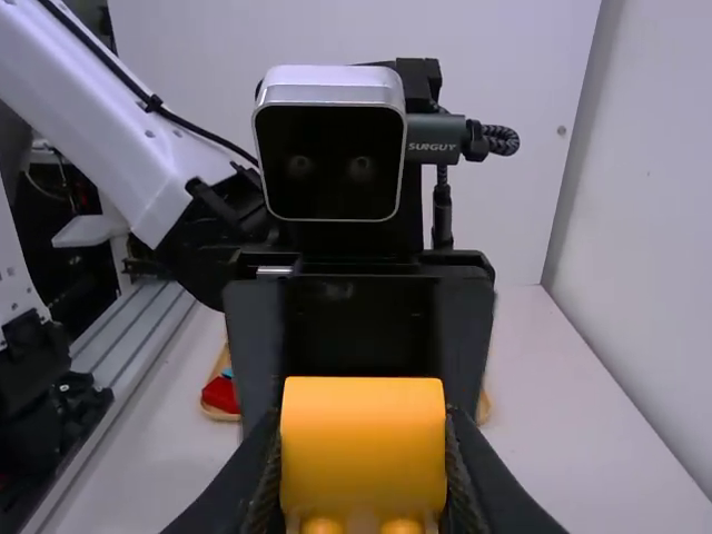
> how far apart the yellow block seen at (362, 445) and the spot at pixel (115, 86)
In cm, please. Answer in a sentence.
A straight line from the yellow block seen at (362, 445) to the spot at pixel (115, 86) would be 24.9 cm long.
> how far away is the yellow block seen at (362, 445) from the camera in this shot
In cm, please. Answer in a sentence.
The depth of the yellow block seen at (362, 445) is 8.2 cm.
> What depth does the camera see the spot at pixel (446, 313) at? In cm, please. Answer in a sentence.
The depth of the spot at pixel (446, 313) is 13.3 cm.
